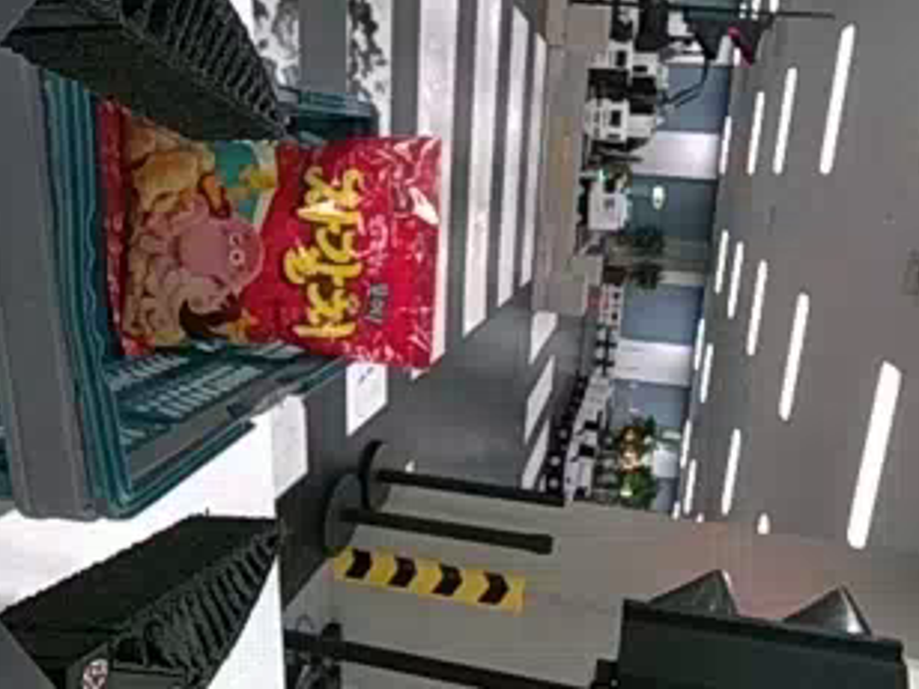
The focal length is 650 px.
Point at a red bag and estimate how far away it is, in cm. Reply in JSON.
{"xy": [273, 234], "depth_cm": 44.3}
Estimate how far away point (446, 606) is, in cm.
261.6
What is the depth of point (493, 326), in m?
5.16
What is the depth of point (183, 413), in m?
0.38
